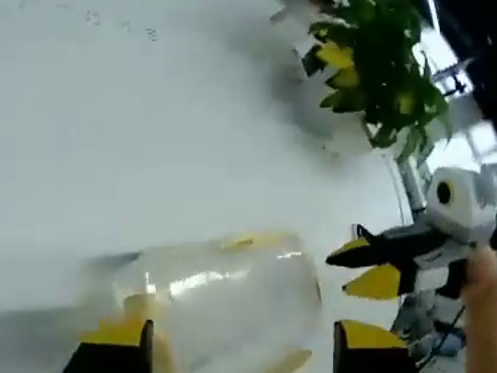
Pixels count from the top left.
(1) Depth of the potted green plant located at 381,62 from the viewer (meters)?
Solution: Its depth is about 0.404m.
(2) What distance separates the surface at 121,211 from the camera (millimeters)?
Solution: Close to 213mm.
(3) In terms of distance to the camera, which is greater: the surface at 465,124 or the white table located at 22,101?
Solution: The surface at 465,124 is further away.
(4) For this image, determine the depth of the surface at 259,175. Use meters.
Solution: Depth: 0.381m.
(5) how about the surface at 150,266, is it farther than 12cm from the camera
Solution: Yes.
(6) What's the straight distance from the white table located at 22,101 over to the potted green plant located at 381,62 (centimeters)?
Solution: They're about 49.3cm apart.
